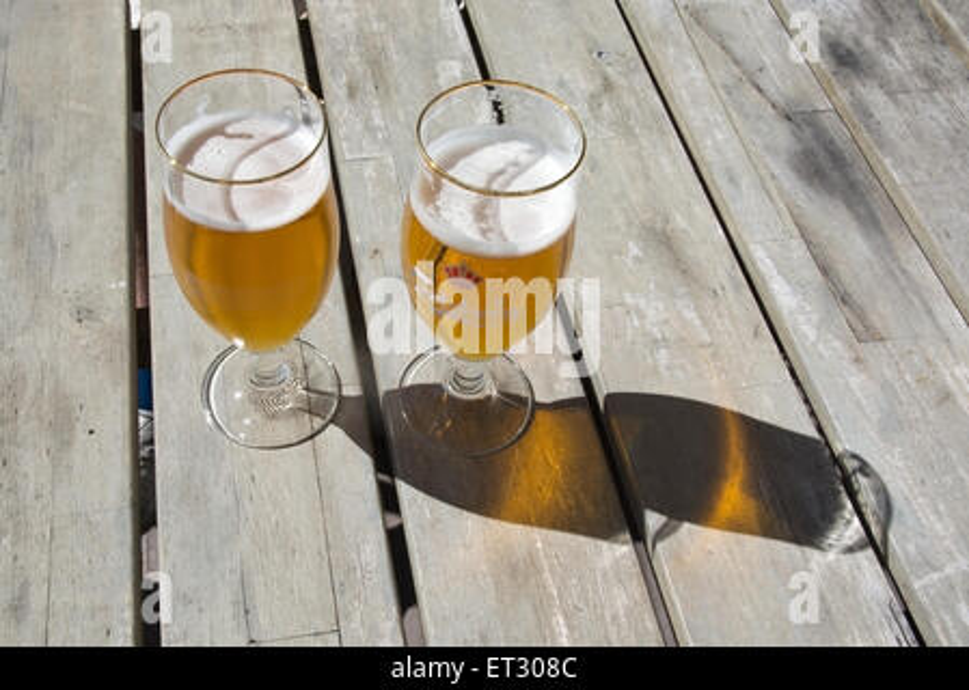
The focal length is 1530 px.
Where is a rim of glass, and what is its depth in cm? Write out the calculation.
Position in the image: (512, 85)
Endpoints: (417, 132), (588, 143)
Apparent size = sqrt((588 - 417)^2 + (143 - 132)^2) = 171 px
Real size: about 7.1 cm
Distance from the camera = focal length * real size / apparent size = 1530 * 7.1 / 171 = 63.5 cm
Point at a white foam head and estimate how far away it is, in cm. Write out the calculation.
Position in the image: (240, 164)
Endpoints: (169, 171), (329, 171)
Apparent size = 329 - 169 = 160 px
Real size: about 6.6 cm
Distance from the camera = focal length * real size / apparent size = 1530 * 6.6 / 160 = 63.1 cm
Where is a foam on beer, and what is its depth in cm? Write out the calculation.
Position in the image: (499, 175)
Endpoints: (413, 186), (575, 199)
Apparent size = sqrt((575 - 413)^2 + (199 - 186)^2) = 163 px
Real size: about 6.6 cm
Distance from the camera = focal length * real size / apparent size = 1530 * 6.6 / 163 = 62.0 cm
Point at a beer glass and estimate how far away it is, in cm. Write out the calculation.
Position in the image: (255, 246)
Endpoints: (234, 70), (277, 445)
Apparent size = sqrt((277 - 234)^2 + (445 - 70)^2) = 377 px
Real size: about 15.8 cm
Distance from the camera = focal length * real size / apparent size = 1530 * 15.8 / 377 = 64.1 cm
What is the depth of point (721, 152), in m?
0.826
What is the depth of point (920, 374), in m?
0.736
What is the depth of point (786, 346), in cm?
74.6
